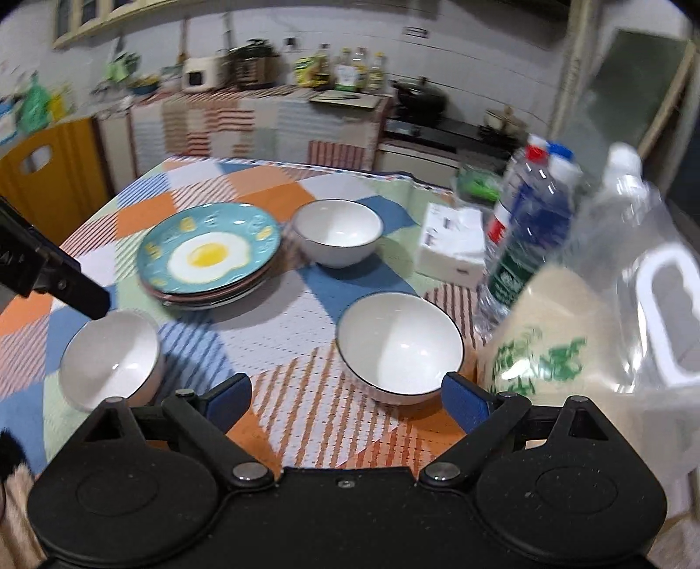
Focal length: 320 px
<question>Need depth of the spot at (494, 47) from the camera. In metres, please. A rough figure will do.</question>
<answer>1.14</answer>
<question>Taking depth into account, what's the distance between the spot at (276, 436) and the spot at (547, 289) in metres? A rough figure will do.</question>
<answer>0.26</answer>
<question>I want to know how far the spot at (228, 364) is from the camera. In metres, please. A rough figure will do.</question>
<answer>0.33</answer>
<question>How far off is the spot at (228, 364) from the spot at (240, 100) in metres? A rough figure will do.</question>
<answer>1.36</answer>
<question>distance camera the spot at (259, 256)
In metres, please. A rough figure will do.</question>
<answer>0.41</answer>
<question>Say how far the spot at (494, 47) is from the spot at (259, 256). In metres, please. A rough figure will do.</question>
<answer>1.68</answer>
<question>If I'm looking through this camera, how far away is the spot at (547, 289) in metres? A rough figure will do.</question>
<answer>0.22</answer>
